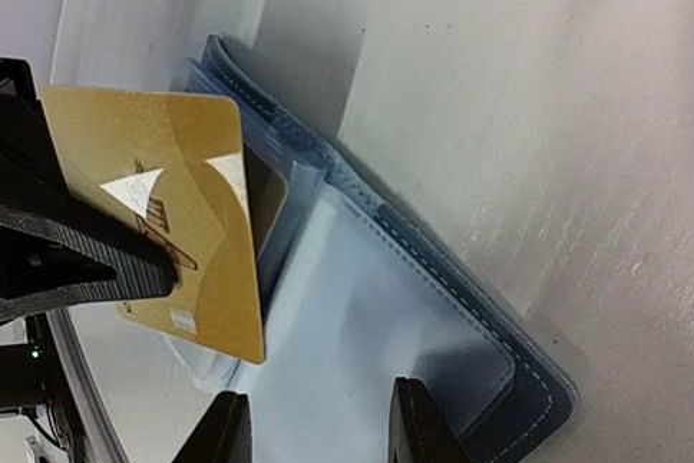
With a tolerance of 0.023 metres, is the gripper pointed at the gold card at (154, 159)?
No
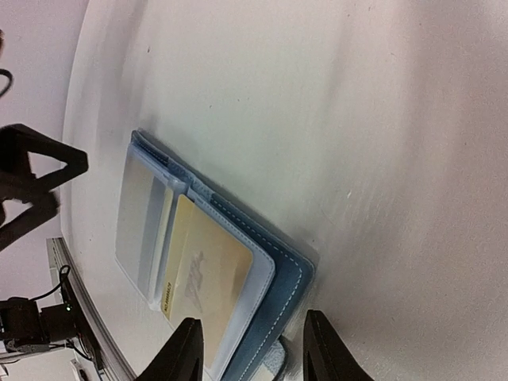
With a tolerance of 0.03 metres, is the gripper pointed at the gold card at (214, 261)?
Yes
